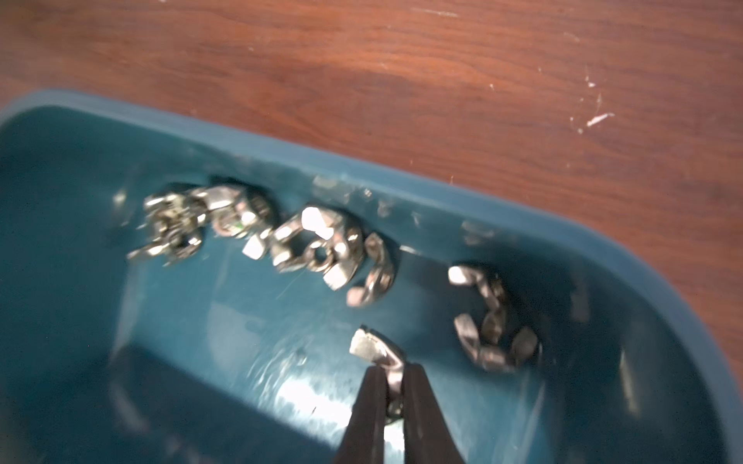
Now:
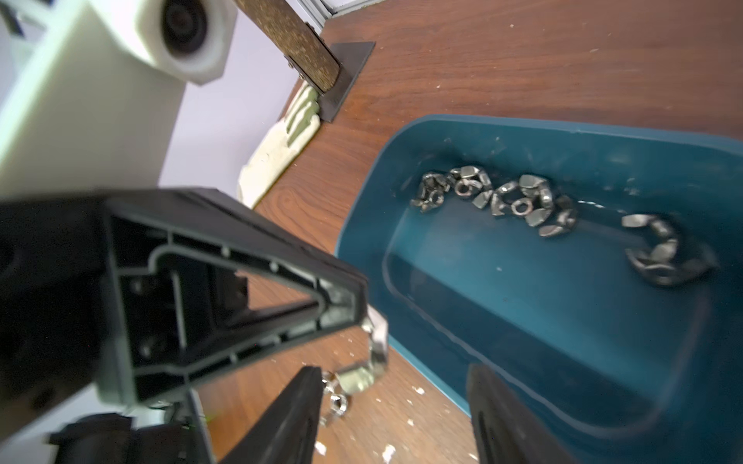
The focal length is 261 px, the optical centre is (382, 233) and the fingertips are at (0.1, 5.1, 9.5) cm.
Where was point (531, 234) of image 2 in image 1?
[335, 299]
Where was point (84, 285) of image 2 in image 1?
out of view
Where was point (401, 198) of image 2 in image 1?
[120, 239]
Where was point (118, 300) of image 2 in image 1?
out of view
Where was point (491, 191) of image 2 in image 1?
[268, 232]
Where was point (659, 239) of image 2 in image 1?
[488, 307]
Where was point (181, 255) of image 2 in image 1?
out of view
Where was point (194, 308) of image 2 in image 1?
out of view
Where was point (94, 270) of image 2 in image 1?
out of view
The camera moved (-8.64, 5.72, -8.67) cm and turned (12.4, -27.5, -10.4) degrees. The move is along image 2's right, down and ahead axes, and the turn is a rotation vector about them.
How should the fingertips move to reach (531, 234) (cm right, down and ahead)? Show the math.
In image 1: (335, 299)
Lens distortion: small
Corrected for the turn = (335, 299) rotated by (-12.4, 27.5, 10.4) degrees = (446, 368)
Shift in y = 368 − 234 = 134 px
Pixels from centre = 368 − 233 = 135 px
Depth = (focal length × move down − pixels from centre × move ahead) ÷ shift = (261 × 5.72 − 135 × (-8.67)) ÷ 134 = (1492.92 − (-1170.45)) ÷ 134 = 2663.37 ÷ 134 = 19.9 cm
Right of the camera = (x − centre x) × depth ÷ focal length = (531 − 382) × 19.9 ÷ 261 = 11.4 cm
Down from the camera = (y − centre y) × depth ÷ focal length = (234 − 233) × 19.9 ÷ 261 = 0.1 cm
From the fingertips = (right, down, depth) − fingertips = (11.4, 0.1, 19.9) − (0.1, 5.1, 9.5) = (11.3, -5.0, 10.4) cm
Is that point where the fingertips would close? no
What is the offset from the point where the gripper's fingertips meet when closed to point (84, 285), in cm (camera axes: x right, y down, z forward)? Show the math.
In image 1: out of view, so can't triangulate
Estimated depth ≈ 8.2 cm
Right of the camera ≈ -9.4 cm
Down from the camera ≈ 1.5 cm
From the fingertips = (right, down, depth) − fingertips = (-9.4, 1.5, 8.2) − (0.1, 5.1, 9.5) = (-9.5, -3.6, -1.3) cm
Is that point where the fingertips would close? no
